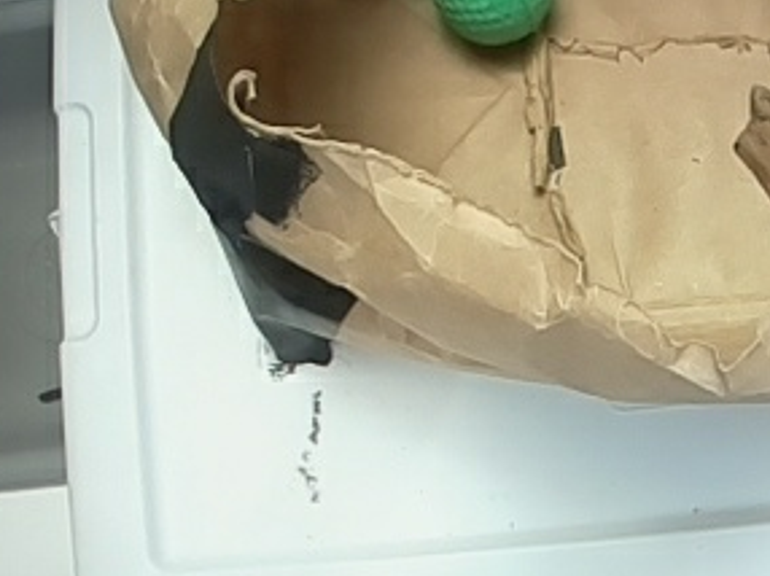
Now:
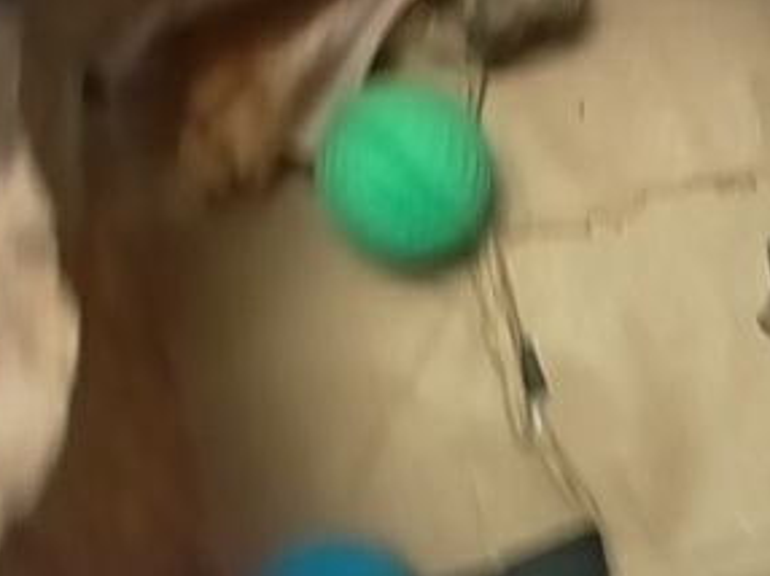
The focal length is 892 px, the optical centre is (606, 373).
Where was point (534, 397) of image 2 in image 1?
[554, 164]
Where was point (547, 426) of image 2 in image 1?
[559, 186]
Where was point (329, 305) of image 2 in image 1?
[414, 79]
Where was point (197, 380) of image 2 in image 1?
[304, 116]
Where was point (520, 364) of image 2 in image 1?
[548, 139]
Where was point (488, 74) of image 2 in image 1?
out of view
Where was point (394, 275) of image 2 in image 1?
[467, 58]
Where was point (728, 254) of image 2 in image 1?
[719, 91]
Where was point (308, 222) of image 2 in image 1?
[411, 17]
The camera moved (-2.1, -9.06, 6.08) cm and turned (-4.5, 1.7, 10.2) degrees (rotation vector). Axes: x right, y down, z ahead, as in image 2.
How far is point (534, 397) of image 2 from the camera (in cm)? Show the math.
In image 1: (554, 164)
Lens distortion: small
Corrected for the turn = (554, 164) rotated by (4.5, -1.7, -10.2) degrees = (483, 104)
Parallax in y = 104 - 397 = -293 px
Pixels from centre = 104 - 373 = -269 px
Depth = (focal length * move down - pixels from centre * move ahead) / parallax = (892 * (-9.06) - (-269) * 6.08) / (-293) = (-8081.52 - (-1635.52)) / (-293) = -6446 / (-293) = 22.0 cm
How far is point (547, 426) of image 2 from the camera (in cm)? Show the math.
In image 1: (559, 186)
Lens distortion: small
Corrected for the turn = (559, 186) rotated by (4.5, -1.7, -10.2) degrees = (492, 125)
Parallax in y = 125 - 426 = -301 px
Pixels from centre = 125 - 373 = -248 px
Depth = (focal length * move down - pixels from centre * move ahead) / parallax = (892 * (-9.06) - (-248) * 6.08) / (-301) = (-8081.52 - (-1507.84)) / (-301) = -6573.68 / (-301) = 21.8 cm
